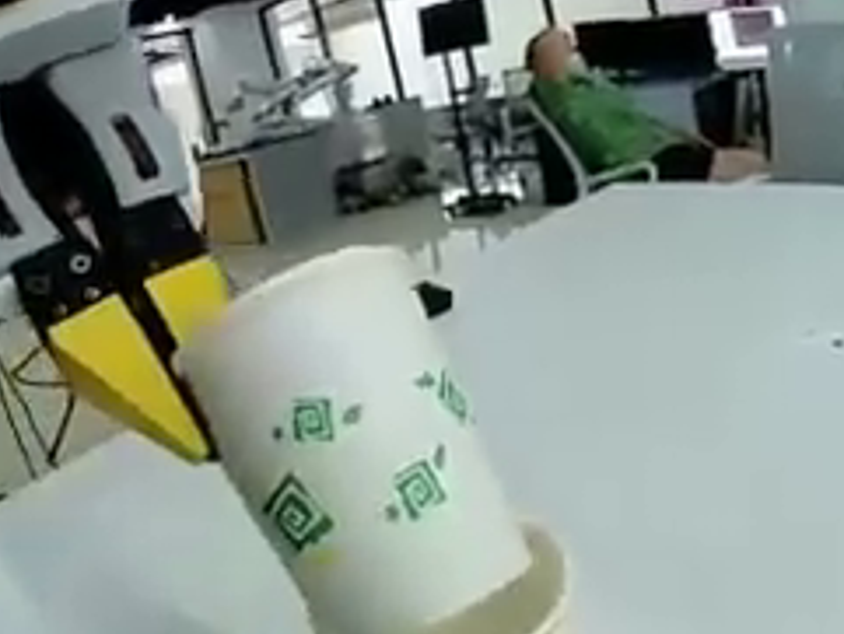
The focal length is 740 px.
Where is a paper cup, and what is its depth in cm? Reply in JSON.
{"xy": [323, 380], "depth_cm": 16.5}
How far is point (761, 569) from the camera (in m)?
0.302
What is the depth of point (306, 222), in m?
5.221
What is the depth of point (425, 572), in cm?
16.3
